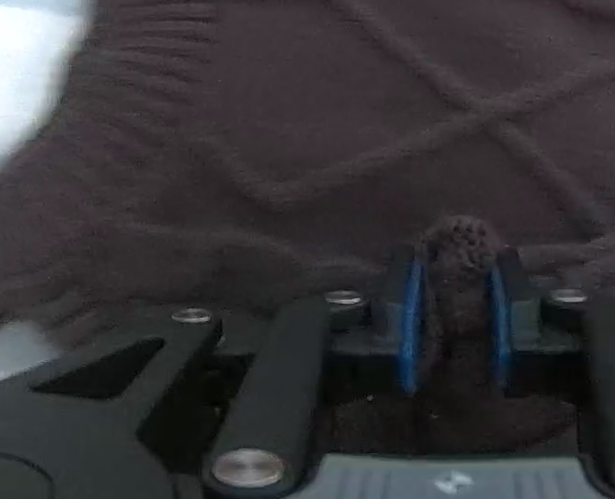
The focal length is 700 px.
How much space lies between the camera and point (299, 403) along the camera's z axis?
79mm

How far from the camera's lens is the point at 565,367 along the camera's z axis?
97 mm

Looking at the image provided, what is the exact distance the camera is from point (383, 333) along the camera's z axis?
106 millimetres

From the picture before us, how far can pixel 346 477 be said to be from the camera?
0.223 ft

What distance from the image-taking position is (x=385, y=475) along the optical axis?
0.221ft

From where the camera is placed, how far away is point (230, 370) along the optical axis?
9.5 centimetres

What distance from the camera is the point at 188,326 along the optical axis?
10.0 cm

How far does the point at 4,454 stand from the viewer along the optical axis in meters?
0.071
